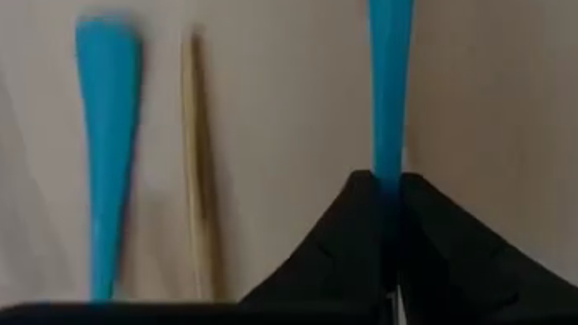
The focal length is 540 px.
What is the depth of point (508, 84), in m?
0.119
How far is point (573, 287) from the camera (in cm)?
6.3
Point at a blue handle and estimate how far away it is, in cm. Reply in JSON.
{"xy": [107, 40], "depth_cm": 14.4}
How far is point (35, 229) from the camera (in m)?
0.167
